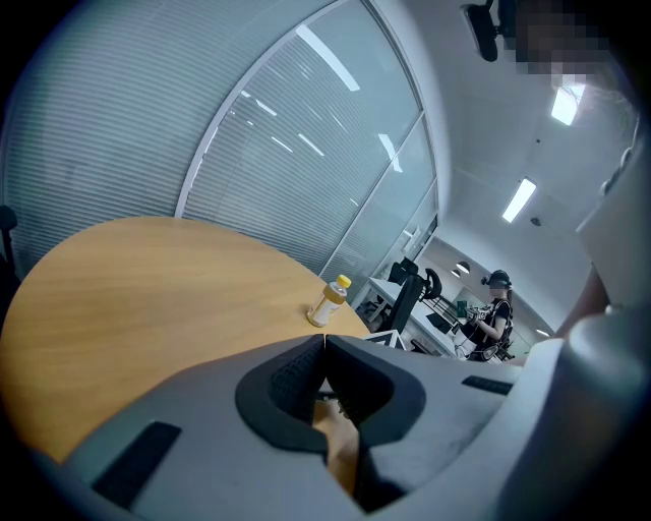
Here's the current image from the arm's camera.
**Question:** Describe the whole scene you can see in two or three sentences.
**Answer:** A gripper with dark jaws points over a light wooden table, where a bottle with a yellow cap stands near the edge. Behind the table is a large glass partition with horizontal stripes. On the right, a person in a dark cap and dark clothes is near a white desk and dark chairs, under bright ceiling lights.

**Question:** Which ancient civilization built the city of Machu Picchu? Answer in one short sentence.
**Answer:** Machu Picchu was built by the Inca.

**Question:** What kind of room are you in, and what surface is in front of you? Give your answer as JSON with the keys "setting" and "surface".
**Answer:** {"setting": "indoor office or lab", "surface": "light wooden table with a rounded edge"}

**Question:** In this picture, how far from the camera is the spot at column 386, row 299?
**Answer:** From the lens, the spot at column 386, row 299 is about 1.271 m away.

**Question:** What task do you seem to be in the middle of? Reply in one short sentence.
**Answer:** I seem to be moving my gripper toward a bottle on the table, perhaps to pick it up.

